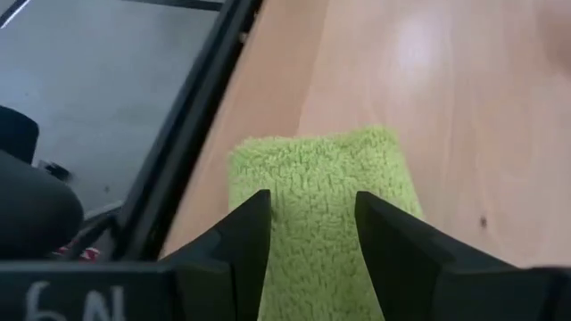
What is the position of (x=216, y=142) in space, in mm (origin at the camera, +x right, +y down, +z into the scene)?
(-41, -11, 167)

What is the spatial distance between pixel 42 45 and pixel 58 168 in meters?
0.707

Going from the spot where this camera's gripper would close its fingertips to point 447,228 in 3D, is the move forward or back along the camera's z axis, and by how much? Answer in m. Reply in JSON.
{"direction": "forward", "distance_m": 0.029}

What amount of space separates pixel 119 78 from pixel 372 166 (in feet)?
4.490

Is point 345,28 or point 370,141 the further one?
point 345,28

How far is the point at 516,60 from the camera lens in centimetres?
18.5

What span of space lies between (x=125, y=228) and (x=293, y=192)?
90 mm

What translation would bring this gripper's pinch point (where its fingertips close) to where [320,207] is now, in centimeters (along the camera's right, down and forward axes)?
(0.2, -0.1, 0.1)

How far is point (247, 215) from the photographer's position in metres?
0.083

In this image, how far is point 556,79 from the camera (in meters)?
0.176

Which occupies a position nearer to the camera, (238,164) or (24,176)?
(238,164)

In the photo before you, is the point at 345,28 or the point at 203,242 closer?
the point at 203,242

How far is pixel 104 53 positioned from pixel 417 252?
1.564 meters

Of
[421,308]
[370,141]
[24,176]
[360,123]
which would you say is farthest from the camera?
[24,176]

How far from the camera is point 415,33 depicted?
0.656 feet

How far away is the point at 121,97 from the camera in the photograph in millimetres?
1165

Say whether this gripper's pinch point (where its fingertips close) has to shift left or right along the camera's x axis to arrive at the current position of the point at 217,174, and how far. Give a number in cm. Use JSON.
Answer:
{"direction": "left", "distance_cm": 4.8}

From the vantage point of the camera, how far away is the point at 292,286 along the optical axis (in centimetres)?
10.2

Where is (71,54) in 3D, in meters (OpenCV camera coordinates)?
(-0.963, -0.477, 1.282)

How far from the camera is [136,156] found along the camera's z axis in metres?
1.039

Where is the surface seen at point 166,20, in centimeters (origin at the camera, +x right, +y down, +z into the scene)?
(-57.2, -66.7, 136.3)

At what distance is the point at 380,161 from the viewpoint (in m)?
0.115

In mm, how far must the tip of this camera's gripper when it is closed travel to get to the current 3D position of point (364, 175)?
24

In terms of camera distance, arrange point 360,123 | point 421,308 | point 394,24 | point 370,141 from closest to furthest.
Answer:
point 421,308 < point 370,141 < point 360,123 < point 394,24

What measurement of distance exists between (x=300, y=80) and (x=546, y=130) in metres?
0.143

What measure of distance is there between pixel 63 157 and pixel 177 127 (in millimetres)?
1146

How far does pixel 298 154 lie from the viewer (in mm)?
119
